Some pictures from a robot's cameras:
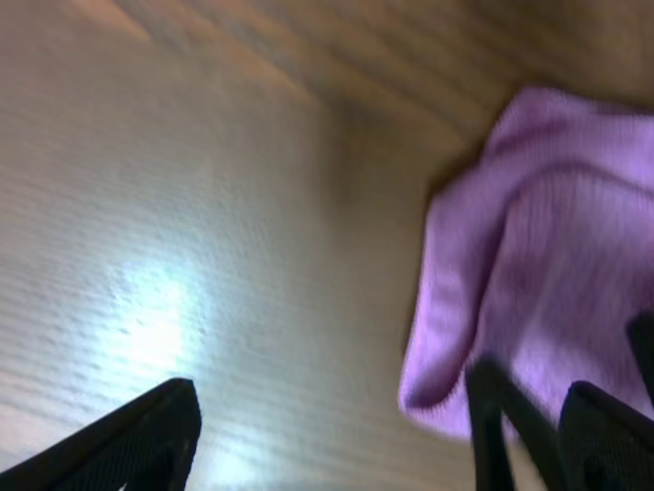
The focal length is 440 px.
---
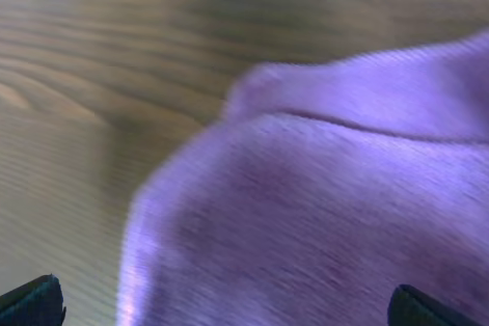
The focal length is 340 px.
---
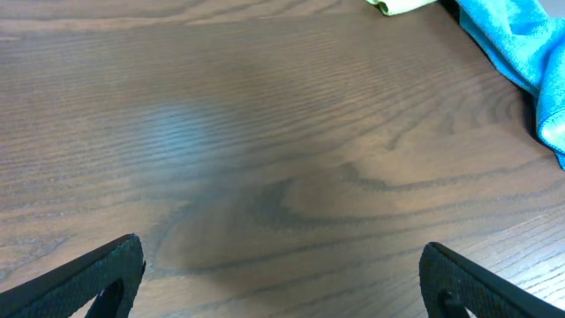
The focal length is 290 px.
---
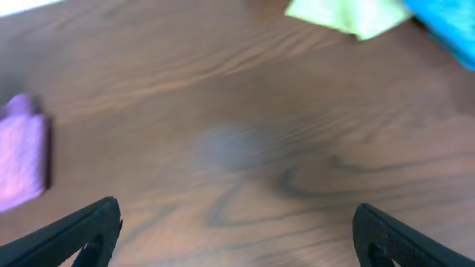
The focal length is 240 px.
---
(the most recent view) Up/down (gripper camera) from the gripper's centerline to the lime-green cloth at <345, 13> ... up
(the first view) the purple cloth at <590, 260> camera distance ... 20.9 cm
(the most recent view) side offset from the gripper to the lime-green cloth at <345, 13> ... 18.5 cm right
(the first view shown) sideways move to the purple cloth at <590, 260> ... 10.2 cm right
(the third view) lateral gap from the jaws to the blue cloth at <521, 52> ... 26.6 cm right
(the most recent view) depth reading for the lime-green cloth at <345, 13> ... 40.8 cm
